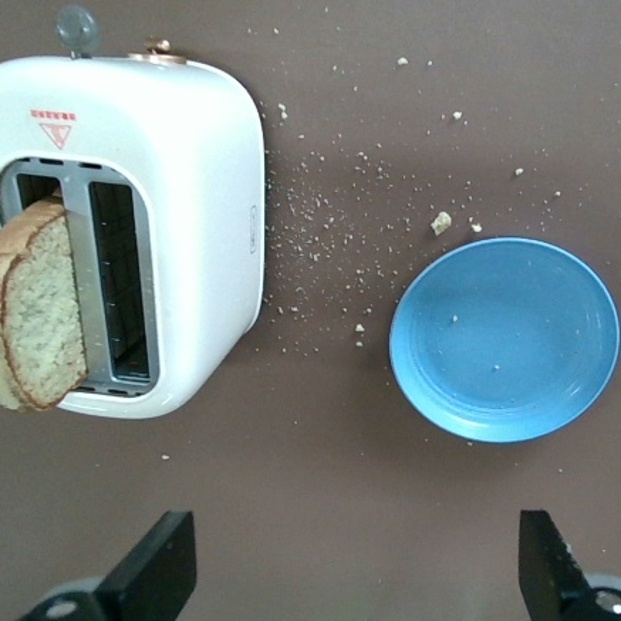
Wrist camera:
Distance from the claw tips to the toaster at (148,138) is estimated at 24 cm.
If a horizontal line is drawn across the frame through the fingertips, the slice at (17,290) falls above it.
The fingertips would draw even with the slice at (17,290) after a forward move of 12 cm.
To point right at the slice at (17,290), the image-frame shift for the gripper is up.
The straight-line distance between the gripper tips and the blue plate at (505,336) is 35 cm.
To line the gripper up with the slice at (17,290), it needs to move 18 cm left.
